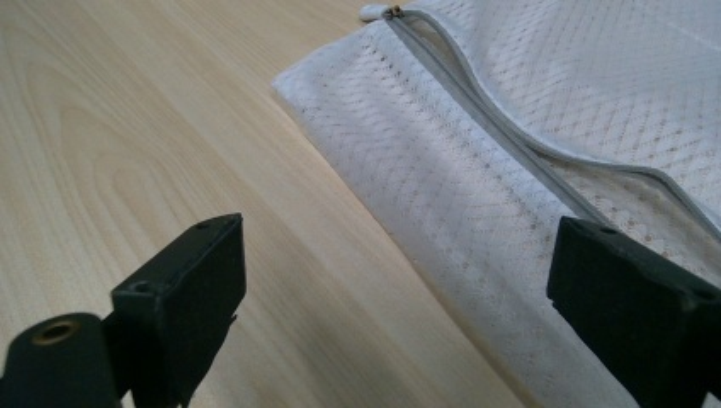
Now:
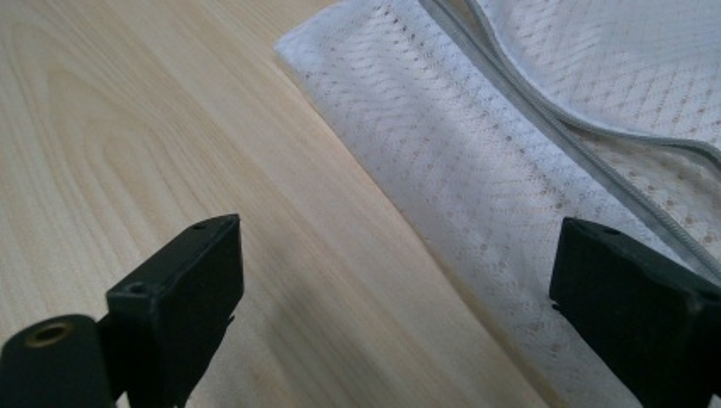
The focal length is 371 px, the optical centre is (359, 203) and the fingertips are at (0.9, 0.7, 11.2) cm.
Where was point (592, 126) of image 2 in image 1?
[561, 154]
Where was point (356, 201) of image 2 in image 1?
[349, 225]
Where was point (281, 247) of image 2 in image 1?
[280, 269]
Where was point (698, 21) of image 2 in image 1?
[652, 58]
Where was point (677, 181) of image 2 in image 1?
[638, 202]
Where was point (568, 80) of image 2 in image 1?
[540, 112]
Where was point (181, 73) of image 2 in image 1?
[185, 109]
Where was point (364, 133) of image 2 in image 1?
[356, 163]
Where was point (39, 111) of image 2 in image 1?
[52, 145]
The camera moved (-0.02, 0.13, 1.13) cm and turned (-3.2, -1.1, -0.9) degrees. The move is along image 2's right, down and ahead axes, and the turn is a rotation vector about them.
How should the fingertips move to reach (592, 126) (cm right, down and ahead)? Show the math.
Match in image 1: (561, 154)
Lens distortion: small
With the camera's turn undone = (561, 154) rotated by (3.2, 1.1, 0.9) degrees = (573, 135)
Disparity in x = 573 - 592 = -19 px
Pixels from centre = 573 - 359 = 214 px
Depth = (focal length * move right - pixels from centre * move ahead) / disparity = (371 * (-0.02) - 214 * 1.13) / (-19) = (-7.42 - 241.82) / (-19) = -249.24 / (-19) = 13.1 cm
Right of the camera = (x - centre x) * depth / focal length = (592 - 359) * 13.1 / 371 = 8.2 cm
Down from the camera = (y - centre y) * depth / focal length = (126 - 203) * 13.1 / 371 = -2.7 cm
Offset = (right, down, depth) - fingertips = (8.2, -2.7, 13.1) - (0.9, 0.7, 11.2) = (7.3, -3.4, 1.9) cm
Would the fingertips close on that exact spot? no
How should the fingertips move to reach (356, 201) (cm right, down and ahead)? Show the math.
Match in image 1: (349, 225)
Lens distortion: small
With the camera's turn undone = (349, 225) rotated by (3.2, 1.1, 0.9) degrees = (356, 204)
Disparity in y = 204 - 201 = 3 px, too small to triangulate
Estimated depth ≈ 12.5 cm
Right of the camera = (x - centre x) * depth / focal length = (356 - 359) * 12.5 / 371 = -0.1 cm
Down from the camera = (y - centre y) * depth / focal length = (201 - 203) * 12.5 / 371 = -0.1 cm
Offset = (right, down, depth) - fingertips = (-0.1, -0.1, 12.5) - (0.9, 0.7, 11.2) = (-1.0, -0.8, 1.3) cm
Would the fingertips close on that exact spot? maybe
